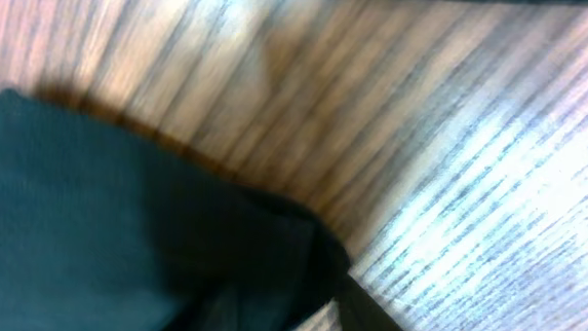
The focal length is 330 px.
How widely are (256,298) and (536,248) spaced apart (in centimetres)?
7.6

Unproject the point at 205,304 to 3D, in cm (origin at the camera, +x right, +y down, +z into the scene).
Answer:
(-1.9, 3.1, 7.2)

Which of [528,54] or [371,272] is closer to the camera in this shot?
[528,54]

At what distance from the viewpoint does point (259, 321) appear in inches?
3.80

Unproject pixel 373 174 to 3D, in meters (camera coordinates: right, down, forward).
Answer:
(0.020, 0.002, 0.083)

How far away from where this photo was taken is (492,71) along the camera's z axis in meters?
0.072

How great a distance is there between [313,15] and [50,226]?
0.291 ft

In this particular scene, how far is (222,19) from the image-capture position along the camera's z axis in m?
0.072

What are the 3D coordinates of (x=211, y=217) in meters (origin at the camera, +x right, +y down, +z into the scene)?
(-0.021, 0.013, 0.086)

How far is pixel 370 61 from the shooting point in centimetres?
7.3

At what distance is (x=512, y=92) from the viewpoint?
0.073 metres

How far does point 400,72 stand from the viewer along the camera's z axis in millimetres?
74

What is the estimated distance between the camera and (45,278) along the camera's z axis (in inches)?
3.80

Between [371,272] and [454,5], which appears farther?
[371,272]

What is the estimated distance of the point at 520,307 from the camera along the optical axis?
0.095 metres

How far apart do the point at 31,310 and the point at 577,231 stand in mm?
159

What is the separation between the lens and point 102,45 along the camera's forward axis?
0.077m

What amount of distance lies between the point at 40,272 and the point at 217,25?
3.51 inches

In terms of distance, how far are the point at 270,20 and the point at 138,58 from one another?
3.3 cm

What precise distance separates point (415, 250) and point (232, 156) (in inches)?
2.17
